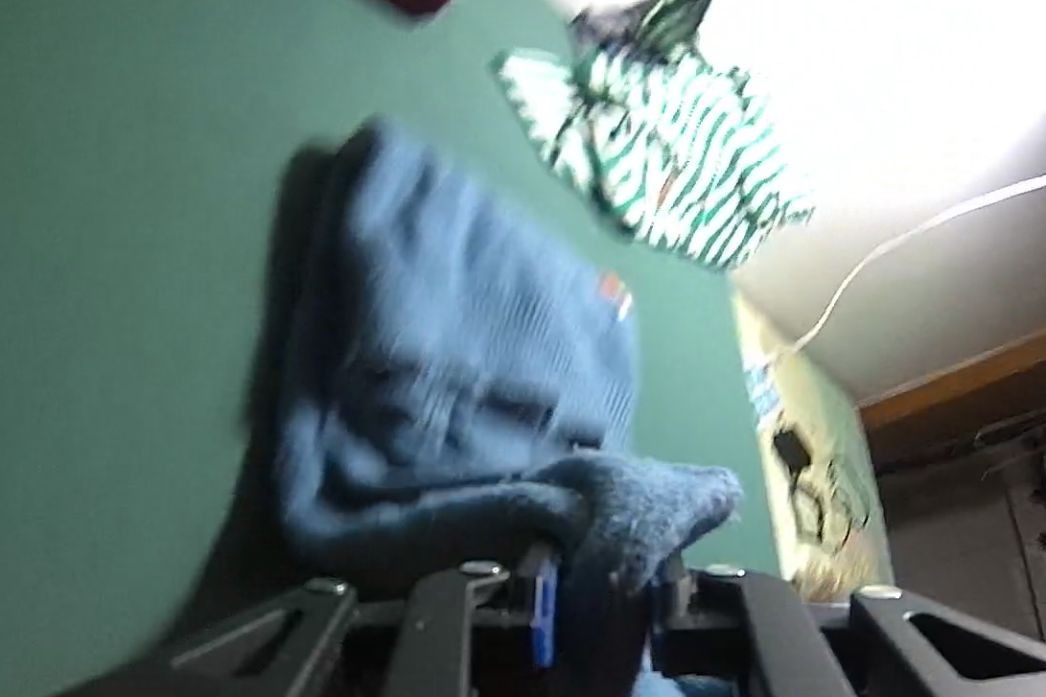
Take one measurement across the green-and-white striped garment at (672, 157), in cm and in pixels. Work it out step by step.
Actual size ~ 26.5 cm
Edges: (608, 48), (736, 266)
Apparent size = sqrt((736 - 608)**2 + (266 - 48)**2) = 253 px
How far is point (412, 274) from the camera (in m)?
0.29
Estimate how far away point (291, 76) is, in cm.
33.1
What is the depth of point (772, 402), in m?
1.02
